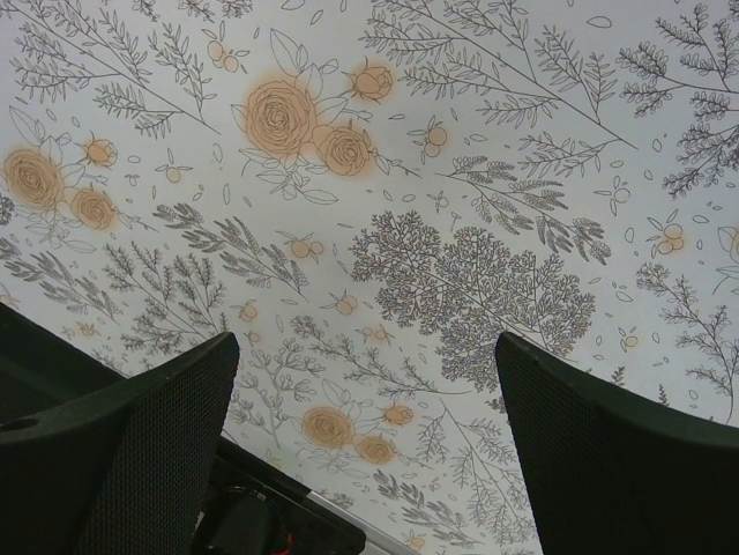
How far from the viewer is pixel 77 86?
0.26 m

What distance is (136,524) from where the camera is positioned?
0.09 m

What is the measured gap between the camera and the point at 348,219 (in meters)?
0.27

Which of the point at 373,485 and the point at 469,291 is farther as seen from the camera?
the point at 373,485

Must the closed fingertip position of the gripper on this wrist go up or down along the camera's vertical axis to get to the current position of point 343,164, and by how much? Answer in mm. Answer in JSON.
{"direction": "up", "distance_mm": 87}

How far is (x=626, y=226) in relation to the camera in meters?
0.25

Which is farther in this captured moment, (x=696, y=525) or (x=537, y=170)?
(x=537, y=170)

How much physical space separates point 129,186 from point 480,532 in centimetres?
36.7

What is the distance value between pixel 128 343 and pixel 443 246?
0.24 meters

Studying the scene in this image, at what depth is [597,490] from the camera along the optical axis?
0.270 ft

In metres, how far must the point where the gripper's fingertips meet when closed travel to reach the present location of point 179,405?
0.06

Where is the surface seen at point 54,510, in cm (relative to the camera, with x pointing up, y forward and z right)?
(-3.3, 6.4, -4.5)

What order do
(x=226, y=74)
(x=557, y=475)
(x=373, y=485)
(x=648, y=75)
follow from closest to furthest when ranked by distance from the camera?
(x=557, y=475)
(x=648, y=75)
(x=226, y=74)
(x=373, y=485)

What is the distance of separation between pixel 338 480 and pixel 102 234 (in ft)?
0.83

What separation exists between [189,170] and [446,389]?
8.61 inches

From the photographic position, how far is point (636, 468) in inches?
2.75

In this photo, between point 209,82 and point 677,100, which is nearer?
point 677,100

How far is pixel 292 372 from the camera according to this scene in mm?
325

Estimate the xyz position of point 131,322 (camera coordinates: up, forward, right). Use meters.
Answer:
(-0.028, 0.326, -0.173)

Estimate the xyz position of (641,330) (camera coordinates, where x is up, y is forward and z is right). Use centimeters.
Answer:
(-2.9, 27.8, 16.8)

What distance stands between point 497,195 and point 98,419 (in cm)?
22.7

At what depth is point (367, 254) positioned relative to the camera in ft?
0.92

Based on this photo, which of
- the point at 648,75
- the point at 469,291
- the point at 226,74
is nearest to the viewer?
the point at 648,75

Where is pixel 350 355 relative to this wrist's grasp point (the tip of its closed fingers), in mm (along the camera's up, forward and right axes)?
(-31, 164, -12)

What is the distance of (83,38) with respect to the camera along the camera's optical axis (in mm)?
250

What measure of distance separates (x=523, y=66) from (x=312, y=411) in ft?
0.86

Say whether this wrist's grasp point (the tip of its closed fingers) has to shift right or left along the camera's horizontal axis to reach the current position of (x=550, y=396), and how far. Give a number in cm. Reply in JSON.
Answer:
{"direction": "right", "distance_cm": 4.3}
